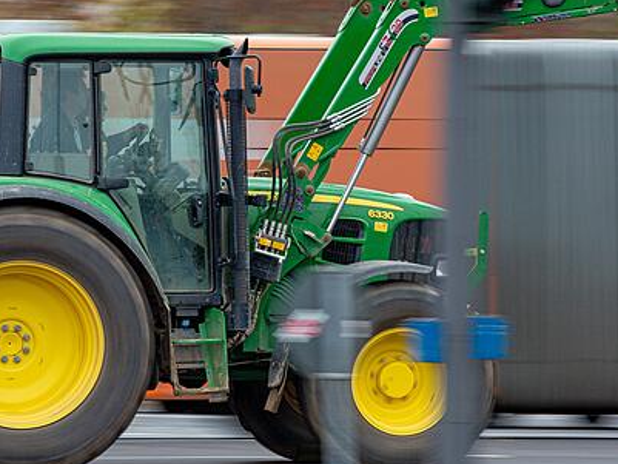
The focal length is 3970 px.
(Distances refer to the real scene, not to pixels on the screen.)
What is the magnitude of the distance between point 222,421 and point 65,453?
11367 mm

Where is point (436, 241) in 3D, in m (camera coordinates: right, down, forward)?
(0.83, 0.06, 25.71)

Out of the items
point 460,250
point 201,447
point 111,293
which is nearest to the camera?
point 460,250

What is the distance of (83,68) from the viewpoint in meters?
23.8

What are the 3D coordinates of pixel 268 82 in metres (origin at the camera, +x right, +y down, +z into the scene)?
(-0.31, -1.17, 31.02)

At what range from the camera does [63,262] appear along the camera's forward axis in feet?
75.5

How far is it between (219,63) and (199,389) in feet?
6.81

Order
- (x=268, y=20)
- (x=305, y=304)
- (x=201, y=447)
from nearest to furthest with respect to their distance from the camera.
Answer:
(x=305, y=304) → (x=201, y=447) → (x=268, y=20)

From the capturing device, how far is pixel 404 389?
24036 millimetres

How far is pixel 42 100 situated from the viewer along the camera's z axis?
78.0 ft

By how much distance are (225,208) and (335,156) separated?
1.49 metres

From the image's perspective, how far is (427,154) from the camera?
103 feet

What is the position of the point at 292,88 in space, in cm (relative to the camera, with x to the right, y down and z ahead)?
(-13, -112, 3109)

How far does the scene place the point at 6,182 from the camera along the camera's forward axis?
23.3 meters

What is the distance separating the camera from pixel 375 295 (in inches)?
944

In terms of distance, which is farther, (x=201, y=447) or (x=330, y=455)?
(x=201, y=447)

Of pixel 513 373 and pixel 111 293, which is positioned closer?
pixel 111 293

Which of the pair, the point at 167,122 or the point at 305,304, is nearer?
the point at 305,304

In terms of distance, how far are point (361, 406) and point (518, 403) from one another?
6345mm

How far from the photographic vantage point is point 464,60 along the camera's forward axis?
49.5ft

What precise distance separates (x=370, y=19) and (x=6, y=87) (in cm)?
269

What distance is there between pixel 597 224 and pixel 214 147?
23.3 feet

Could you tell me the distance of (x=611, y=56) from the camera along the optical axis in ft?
101
